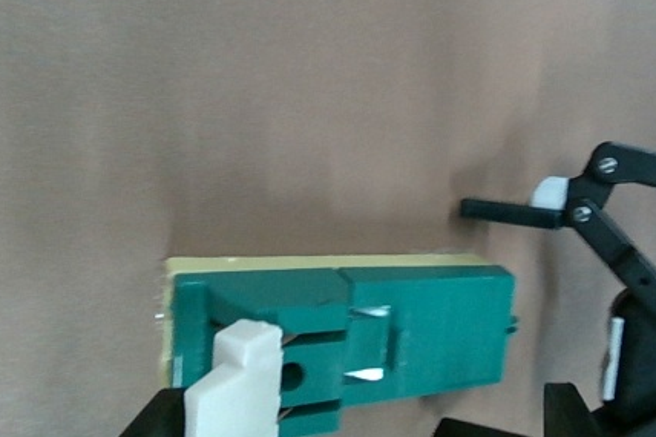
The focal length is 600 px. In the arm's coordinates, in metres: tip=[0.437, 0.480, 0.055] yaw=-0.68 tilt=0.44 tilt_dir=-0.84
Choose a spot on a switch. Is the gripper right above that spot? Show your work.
Switch: at (420, 322)
Spot straight below the gripper: (353, 371)
Offset right in the image ≈ 0.031 m
Offset up in the image ≈ 0.003 m
Image right, in the arm's axes = (cos(yaw), sin(yaw)) = (cos(-0.68), sin(-0.68)) = (0.778, -0.629)
Image up, in the arm's axes = (-sin(yaw), cos(yaw)) = (0.629, 0.778)
Move = offset right · image right + offset up · image up = 0.031 · (0.778, -0.629) + 0.003 · (0.629, 0.778) = (0.026, -0.017) m
Goal = tip + move = (0.437, 0.480) + (0.026, -0.017) = (0.463, 0.463) m
Length of the move = √(0.026² + (-0.017)²) = 0.031 m
Lined up (within 0.02 m)? 0.031 ≥ 0.02, so no
